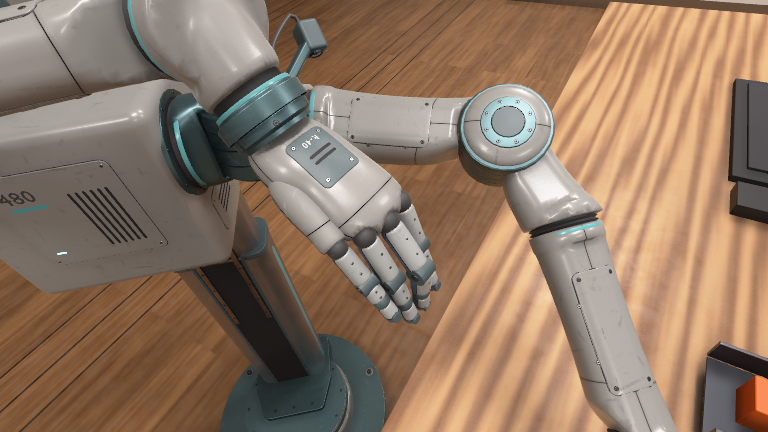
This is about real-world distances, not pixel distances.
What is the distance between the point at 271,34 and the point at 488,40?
1.924 metres

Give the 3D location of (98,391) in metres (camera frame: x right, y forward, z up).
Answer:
(-1.046, 1.471, -0.643)

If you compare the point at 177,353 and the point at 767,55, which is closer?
the point at 767,55

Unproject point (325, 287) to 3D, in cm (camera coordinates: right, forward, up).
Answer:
(-24.6, 168.6, -30.0)

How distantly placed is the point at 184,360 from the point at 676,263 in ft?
5.187

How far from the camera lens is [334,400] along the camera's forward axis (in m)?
1.228

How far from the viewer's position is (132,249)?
0.506m

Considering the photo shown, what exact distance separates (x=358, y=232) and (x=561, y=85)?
2.719 m

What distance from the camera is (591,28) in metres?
3.082

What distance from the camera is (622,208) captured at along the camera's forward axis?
0.843 metres

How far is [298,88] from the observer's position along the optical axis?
26.2cm

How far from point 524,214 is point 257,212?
1.819m

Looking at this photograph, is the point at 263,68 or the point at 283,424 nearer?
the point at 263,68

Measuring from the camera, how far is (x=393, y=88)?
9.052 feet

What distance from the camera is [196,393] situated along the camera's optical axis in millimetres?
1429

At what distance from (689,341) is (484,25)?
10.585 feet

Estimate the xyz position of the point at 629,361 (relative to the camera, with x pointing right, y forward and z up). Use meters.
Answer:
(0.220, 0.360, -0.131)

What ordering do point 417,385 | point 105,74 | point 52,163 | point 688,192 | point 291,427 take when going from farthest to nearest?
point 291,427 > point 688,192 > point 417,385 > point 52,163 > point 105,74

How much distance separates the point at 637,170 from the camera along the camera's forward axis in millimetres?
916

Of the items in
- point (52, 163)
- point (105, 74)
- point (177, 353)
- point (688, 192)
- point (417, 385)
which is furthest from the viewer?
point (177, 353)

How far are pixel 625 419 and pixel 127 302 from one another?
6.308ft

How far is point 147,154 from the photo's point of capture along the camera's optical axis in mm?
417

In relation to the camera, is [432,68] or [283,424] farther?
[432,68]
